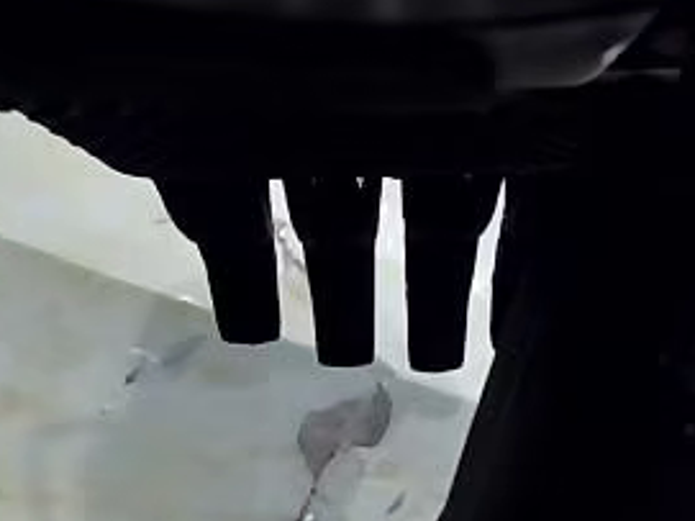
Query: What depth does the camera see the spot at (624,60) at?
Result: The camera is 5.7 centimetres from the spot at (624,60).
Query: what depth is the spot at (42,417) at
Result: 28.6 centimetres, roughly.
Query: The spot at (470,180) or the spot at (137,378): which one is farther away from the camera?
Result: It would be the spot at (137,378).
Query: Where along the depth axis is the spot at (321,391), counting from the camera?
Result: Its depth is about 26.8 centimetres.
